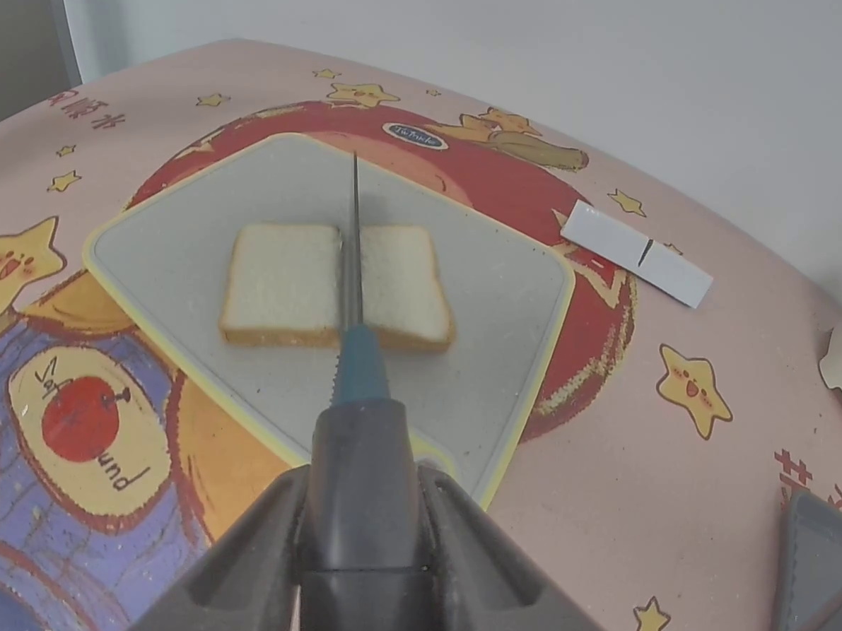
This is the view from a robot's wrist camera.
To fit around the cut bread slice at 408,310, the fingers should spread 1.6 in.
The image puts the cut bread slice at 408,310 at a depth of 6.8 in.
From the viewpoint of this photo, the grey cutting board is 7.6 in away.
